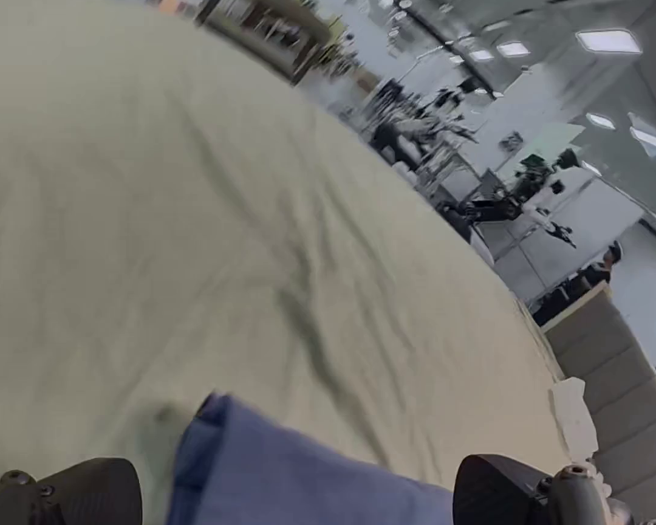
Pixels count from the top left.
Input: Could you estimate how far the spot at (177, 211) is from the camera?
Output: around 240 millimeters
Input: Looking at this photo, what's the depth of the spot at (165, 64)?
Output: around 422 millimeters
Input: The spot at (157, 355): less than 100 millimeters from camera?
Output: no
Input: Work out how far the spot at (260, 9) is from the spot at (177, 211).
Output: around 1947 millimeters
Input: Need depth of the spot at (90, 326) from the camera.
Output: around 141 millimeters
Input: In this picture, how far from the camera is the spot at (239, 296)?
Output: around 228 millimeters
